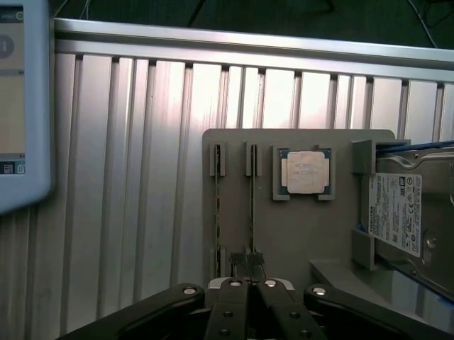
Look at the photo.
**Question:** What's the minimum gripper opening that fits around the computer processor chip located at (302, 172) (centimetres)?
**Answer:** That'd be about 5 centimetres.

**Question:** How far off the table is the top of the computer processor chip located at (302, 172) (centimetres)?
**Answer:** It reaches 2 centimetres.

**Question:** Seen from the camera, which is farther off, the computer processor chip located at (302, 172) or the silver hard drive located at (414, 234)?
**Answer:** The more distant is the computer processor chip.

